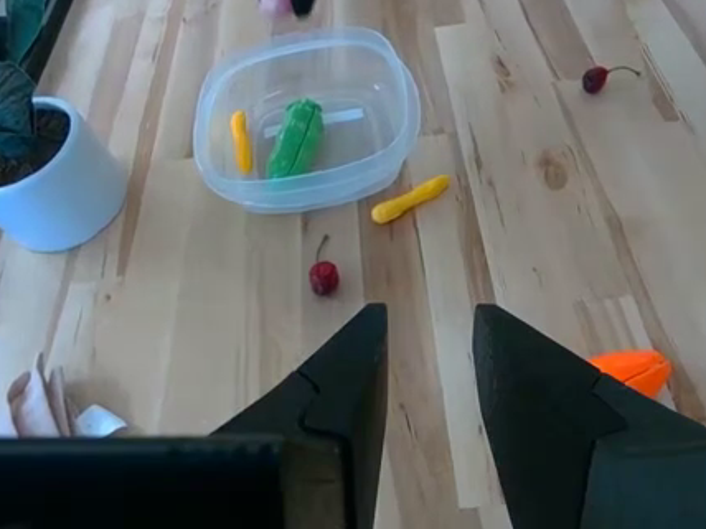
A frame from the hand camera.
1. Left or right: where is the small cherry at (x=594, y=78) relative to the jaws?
Hmm, right.
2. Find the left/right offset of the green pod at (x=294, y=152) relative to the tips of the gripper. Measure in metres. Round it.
My estimate is 0.09 metres to the left.
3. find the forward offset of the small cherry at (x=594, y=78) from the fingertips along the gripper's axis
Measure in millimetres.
About 372 millimetres, forward only.
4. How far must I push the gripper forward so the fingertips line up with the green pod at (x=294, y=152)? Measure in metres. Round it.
Something like 0.33 metres.
